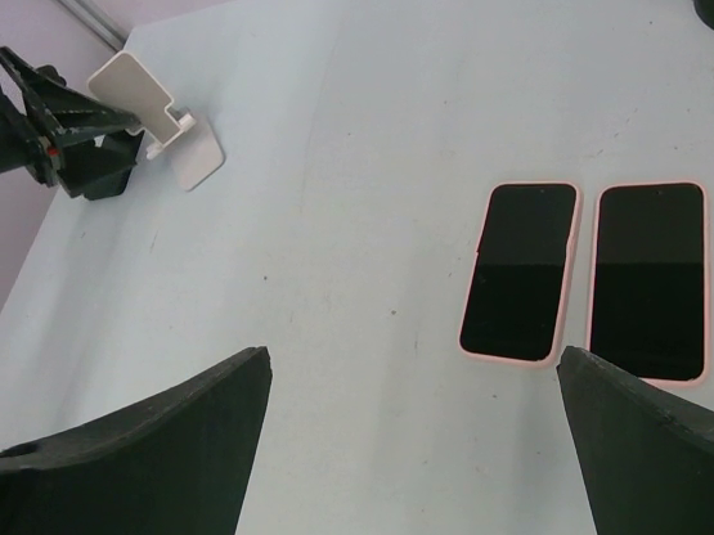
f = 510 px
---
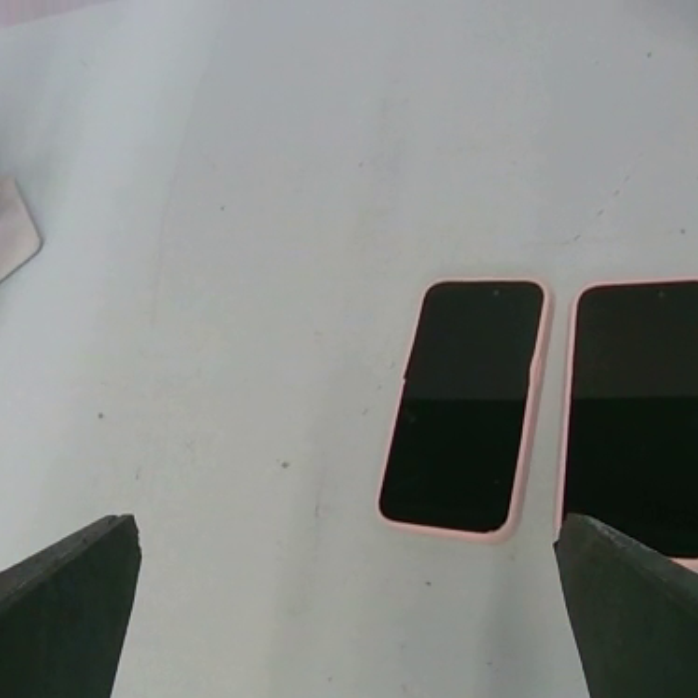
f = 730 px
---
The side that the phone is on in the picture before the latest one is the right.
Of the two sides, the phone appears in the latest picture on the right.
